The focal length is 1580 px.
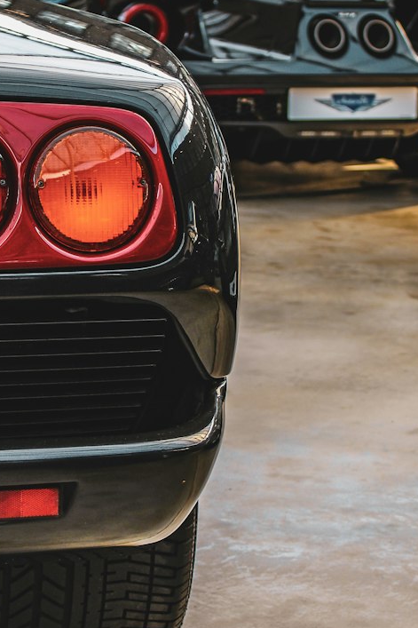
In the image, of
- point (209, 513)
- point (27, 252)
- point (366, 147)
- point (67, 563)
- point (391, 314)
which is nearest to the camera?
point (27, 252)

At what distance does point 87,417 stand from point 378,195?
4.78 metres

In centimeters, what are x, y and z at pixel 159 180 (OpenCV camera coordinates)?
(-6, -16, 186)

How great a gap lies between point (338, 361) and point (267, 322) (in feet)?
1.38

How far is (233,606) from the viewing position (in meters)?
2.62

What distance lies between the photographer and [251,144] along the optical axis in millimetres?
6130

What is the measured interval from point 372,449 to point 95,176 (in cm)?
170

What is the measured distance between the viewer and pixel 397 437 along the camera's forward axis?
3480mm

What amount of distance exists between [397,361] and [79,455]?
7.59 ft

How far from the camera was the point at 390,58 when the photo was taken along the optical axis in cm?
623

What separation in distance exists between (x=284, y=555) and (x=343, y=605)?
224mm

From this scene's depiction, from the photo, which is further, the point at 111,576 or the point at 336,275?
the point at 336,275

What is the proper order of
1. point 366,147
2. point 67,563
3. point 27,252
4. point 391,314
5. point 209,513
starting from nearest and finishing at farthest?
point 27,252
point 67,563
point 209,513
point 391,314
point 366,147

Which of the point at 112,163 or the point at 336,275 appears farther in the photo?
the point at 336,275

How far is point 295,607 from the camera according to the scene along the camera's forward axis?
2.61 meters

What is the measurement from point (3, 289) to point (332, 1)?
472 cm

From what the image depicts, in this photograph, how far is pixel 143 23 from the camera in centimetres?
577

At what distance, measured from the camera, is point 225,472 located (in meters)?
3.24

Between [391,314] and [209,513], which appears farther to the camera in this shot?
[391,314]

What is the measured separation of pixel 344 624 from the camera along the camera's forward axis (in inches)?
100

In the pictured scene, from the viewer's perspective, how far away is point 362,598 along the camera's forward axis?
2.65 meters

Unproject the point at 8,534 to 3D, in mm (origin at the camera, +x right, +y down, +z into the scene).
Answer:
(-233, 255, 1843)

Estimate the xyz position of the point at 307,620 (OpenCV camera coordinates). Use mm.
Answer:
(159, 493, 2560)
